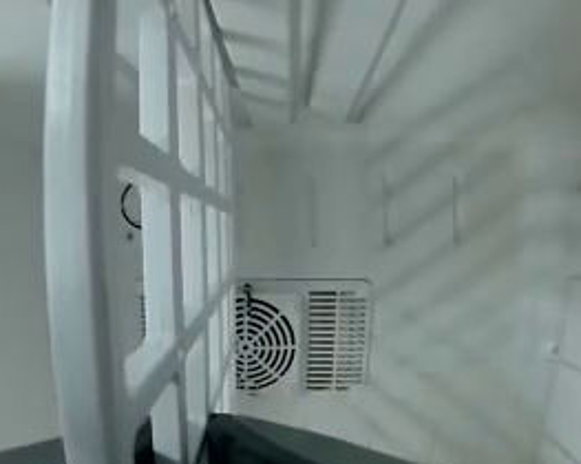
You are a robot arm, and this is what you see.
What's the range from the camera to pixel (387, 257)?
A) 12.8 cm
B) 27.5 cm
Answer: B
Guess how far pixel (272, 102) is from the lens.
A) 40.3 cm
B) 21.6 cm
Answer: B
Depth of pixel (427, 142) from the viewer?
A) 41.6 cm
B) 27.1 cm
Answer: B
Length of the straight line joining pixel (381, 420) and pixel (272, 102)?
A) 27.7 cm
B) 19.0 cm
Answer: A
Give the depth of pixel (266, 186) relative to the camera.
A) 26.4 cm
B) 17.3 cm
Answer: A
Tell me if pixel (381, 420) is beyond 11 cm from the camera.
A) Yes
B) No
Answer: A
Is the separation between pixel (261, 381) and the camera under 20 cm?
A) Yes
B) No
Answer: B
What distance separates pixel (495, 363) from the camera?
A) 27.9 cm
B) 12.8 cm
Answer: A
